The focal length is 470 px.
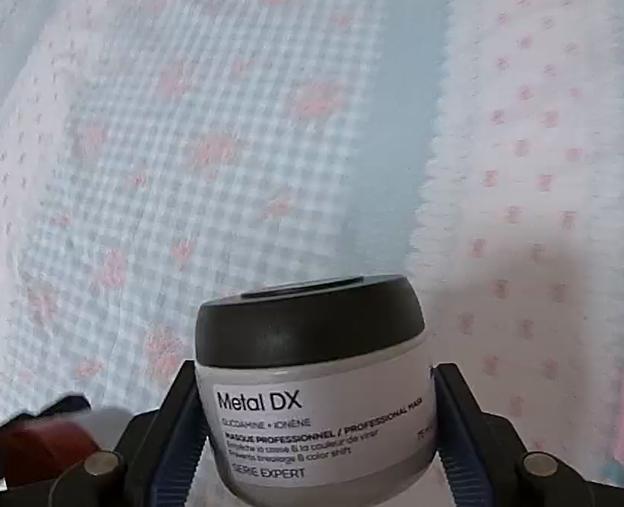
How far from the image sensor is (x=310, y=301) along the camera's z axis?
8.9 cm

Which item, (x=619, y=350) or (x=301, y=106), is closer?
(x=619, y=350)

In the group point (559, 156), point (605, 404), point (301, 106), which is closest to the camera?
point (605, 404)

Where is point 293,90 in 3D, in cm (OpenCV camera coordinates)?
(-1.8, -15.6, 42.6)

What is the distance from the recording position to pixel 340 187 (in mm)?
391

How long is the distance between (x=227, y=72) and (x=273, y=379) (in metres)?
0.429

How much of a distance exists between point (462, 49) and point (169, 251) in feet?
1.093

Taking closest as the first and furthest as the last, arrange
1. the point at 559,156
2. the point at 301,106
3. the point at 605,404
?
the point at 605,404, the point at 559,156, the point at 301,106

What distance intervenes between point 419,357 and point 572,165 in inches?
13.01

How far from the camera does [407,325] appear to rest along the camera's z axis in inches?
3.73

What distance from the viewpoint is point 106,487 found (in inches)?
2.63

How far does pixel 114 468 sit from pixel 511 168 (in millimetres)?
366

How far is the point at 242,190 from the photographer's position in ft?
1.350

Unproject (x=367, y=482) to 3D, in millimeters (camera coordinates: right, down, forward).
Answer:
(11, 47, 87)

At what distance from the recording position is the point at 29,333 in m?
0.427

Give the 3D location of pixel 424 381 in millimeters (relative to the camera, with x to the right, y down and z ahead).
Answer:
(24, 28, 96)

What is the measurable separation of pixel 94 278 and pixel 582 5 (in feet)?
1.871

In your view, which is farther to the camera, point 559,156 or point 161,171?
point 161,171

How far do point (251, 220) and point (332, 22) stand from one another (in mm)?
223

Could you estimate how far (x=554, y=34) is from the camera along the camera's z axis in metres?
0.373

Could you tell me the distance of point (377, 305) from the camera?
0.300 ft

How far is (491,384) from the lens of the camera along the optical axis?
12.64 inches
